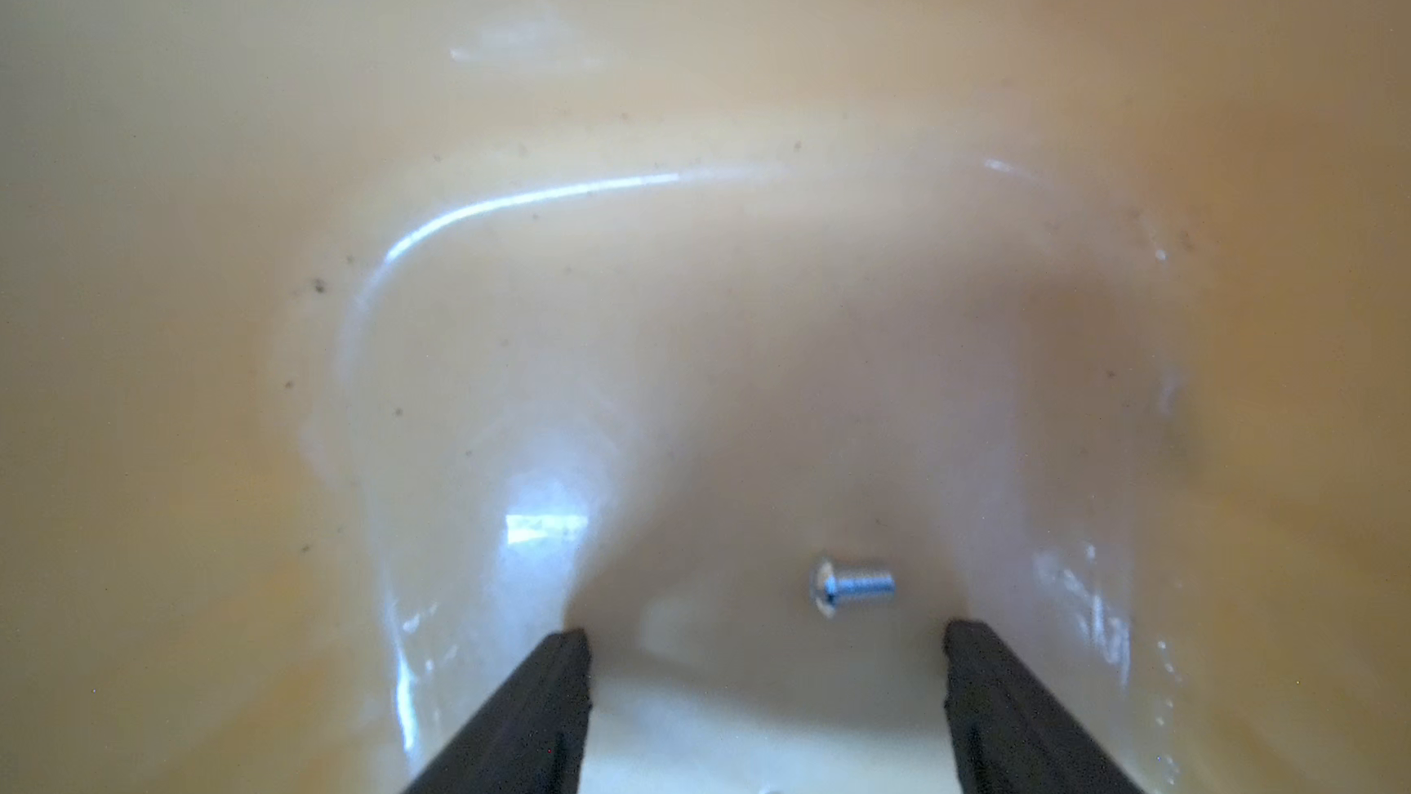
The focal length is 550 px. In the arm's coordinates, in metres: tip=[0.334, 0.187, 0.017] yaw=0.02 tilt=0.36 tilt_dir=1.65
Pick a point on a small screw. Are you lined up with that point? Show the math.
Small screw: at (838, 584)
Where the gripper would land: (764, 642)
Gap right in the image ≈ 0.013 m
Gap up in the image ≈ 0.012 m
Image right, in the arm's axes = (cos(yaw), sin(yaw)) = (cos(0.02), sin(0.02)) = (1.000, 0.020)
Image up, in the arm's axes = (-sin(yaw), cos(yaw)) = (-0.020, 1.000)
Move = gap right × image right + gap up × image up = 0.013 × (1.000, 0.020) + 0.012 × (-0.020, 1.000) = (0.013, 0.012) m
Target = tip + move = (0.334, 0.187) + (0.013, 0.012) = (0.347, 0.199) m
Distance to move = √(0.013² + 0.012²) = 0.018 m
Lined up (within 0.02 m)? 0.018 < 0.02, so yes
